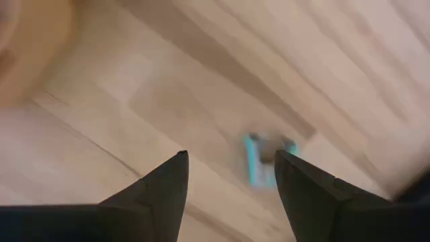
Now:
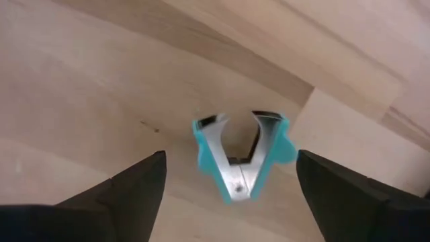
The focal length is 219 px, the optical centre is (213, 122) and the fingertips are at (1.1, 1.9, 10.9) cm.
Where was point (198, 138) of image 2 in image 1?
[248, 143]
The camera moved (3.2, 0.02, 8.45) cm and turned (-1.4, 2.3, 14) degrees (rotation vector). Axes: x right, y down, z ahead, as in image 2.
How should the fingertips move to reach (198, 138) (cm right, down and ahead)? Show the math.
Same point in image 1: (248, 143)
Lens distortion: small
Corrected for the turn = (248, 143) rotated by (1.4, -2.3, -14) degrees = (242, 130)
Parallax in x = 242 - 198 = 44 px
Pixels from centre = 242 - 213 = 29 px
Depth = (focal length * move right - pixels from centre * move ahead) / parallax = (219 * 3.2 - 29 * 8.45) / 44 = (700.8 - 245.05) / 44 = 455.75 / 44 = 10.4 cm
Right of the camera = (x - centre x) * depth / focal length = (198 - 213) * 10.4 / 219 = -0.7 cm
Down from the camera = (y - centre y) * depth / focal length = (138 - 122) * 10.4 / 219 = 0.8 cm
From the fingertips = (right, down, depth) - fingertips = (-0.7, 0.8, 10.4) - (1.1, 1.9, 10.9) = (-1.8, -1.1, -0.5) cm
Would the fingertips close on that exact spot? maybe
